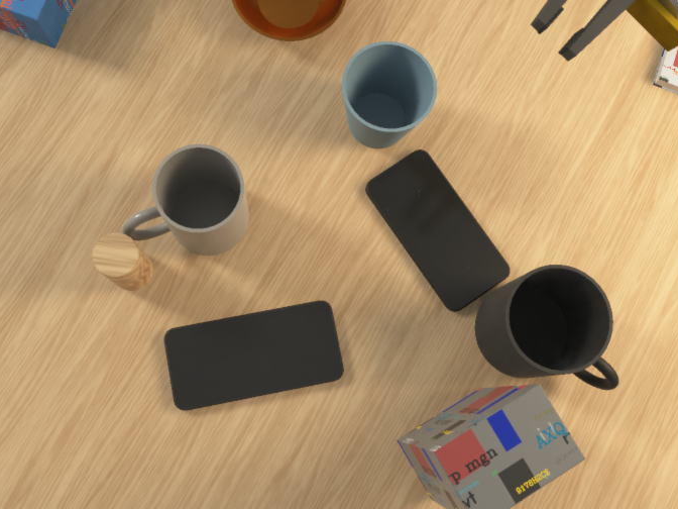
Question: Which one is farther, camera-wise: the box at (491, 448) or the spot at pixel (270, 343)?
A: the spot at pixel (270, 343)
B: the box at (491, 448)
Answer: A

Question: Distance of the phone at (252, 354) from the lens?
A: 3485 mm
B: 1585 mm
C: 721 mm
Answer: C

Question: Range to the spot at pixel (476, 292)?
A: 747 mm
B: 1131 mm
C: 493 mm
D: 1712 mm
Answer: A

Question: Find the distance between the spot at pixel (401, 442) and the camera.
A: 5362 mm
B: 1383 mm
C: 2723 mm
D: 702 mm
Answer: D

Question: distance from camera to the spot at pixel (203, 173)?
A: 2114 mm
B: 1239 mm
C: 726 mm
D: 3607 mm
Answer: C

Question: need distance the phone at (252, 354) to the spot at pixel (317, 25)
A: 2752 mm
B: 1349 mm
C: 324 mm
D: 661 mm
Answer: C

